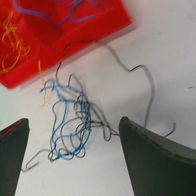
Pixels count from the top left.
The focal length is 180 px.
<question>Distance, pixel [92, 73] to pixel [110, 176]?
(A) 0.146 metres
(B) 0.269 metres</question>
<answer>A</answer>
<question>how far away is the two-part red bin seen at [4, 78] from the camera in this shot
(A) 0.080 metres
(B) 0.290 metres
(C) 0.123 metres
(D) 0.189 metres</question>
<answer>B</answer>
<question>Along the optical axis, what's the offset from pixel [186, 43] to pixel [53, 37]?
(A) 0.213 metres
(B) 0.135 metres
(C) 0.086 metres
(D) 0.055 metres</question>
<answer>D</answer>
